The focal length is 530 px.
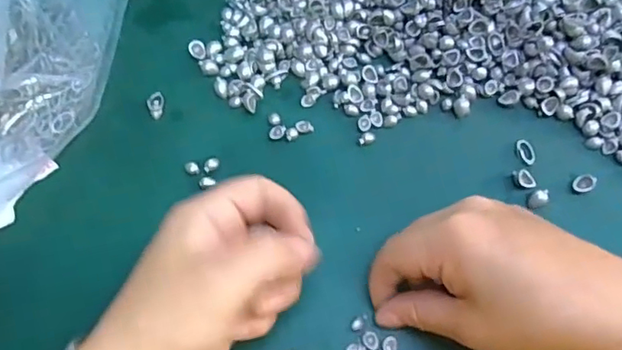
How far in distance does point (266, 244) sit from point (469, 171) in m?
0.161

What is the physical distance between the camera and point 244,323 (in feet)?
0.821

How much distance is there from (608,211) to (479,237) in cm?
13.4

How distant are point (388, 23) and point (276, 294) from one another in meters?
0.193

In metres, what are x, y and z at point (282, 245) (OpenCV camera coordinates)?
(-0.012, 0.030, 0.221)

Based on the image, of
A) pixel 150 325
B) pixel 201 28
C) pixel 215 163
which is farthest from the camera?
pixel 201 28

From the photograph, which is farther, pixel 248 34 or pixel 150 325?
pixel 248 34

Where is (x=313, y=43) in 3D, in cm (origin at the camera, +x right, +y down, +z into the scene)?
(0.2, -8.5, 34.2)

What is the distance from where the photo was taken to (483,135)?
1.086 feet

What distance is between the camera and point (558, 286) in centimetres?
22.1

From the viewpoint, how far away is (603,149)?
0.326 m

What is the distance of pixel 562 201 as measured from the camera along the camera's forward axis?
1.038 feet

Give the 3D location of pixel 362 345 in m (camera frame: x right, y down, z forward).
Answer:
(0.028, 0.091, 0.284)

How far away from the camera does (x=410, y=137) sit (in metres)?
0.331

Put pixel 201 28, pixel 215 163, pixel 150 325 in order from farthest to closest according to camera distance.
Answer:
1. pixel 201 28
2. pixel 215 163
3. pixel 150 325

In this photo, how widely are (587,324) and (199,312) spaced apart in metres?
0.158

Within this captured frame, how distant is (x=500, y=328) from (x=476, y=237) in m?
0.041

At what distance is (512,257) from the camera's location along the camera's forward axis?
226 millimetres

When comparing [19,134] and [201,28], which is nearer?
[19,134]

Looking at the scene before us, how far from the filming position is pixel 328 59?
34.7 cm

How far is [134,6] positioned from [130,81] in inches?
2.38

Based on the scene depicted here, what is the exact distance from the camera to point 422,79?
343mm
